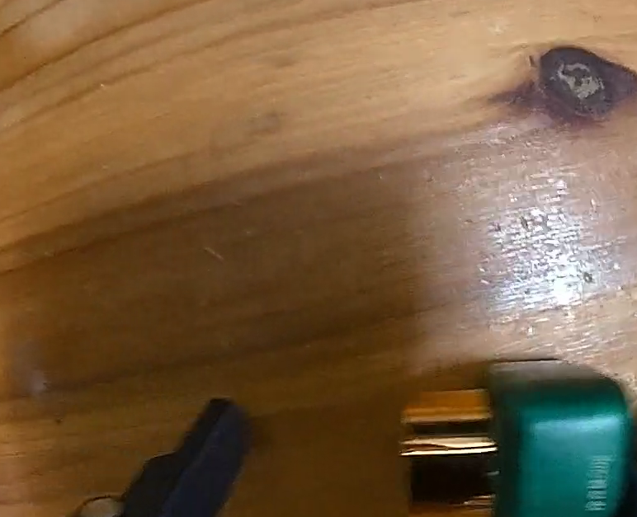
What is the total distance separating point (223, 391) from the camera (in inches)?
4.78

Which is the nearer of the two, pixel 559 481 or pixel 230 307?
pixel 559 481

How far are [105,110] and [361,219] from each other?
79 mm

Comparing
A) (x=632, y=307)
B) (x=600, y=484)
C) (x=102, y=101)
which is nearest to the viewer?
(x=600, y=484)

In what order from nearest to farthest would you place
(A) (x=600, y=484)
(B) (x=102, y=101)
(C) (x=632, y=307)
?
(A) (x=600, y=484)
(C) (x=632, y=307)
(B) (x=102, y=101)

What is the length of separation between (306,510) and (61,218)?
102 mm

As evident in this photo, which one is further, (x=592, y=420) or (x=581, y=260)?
(x=581, y=260)

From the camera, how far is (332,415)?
4.62 inches

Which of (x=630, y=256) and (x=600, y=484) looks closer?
(x=600, y=484)

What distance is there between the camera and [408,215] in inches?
4.59

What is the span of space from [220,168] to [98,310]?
5.0cm

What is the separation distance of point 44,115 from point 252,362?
3.81 inches

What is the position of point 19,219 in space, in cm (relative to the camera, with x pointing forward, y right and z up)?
(13.3, -9.1, 1.2)

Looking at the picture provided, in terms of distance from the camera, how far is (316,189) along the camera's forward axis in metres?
0.120

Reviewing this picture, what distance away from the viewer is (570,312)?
0.110 meters

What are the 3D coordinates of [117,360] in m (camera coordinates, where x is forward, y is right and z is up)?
(0.126, -0.054, -0.026)

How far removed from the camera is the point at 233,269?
0.122 m

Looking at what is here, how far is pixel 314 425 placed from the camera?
0.386 feet

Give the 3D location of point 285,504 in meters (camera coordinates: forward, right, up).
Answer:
(0.118, -0.010, -0.062)

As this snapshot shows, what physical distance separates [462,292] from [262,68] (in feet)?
0.247

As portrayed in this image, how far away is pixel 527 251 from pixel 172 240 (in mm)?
87

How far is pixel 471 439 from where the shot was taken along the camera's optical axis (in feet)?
0.279

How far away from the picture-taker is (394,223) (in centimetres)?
11.7
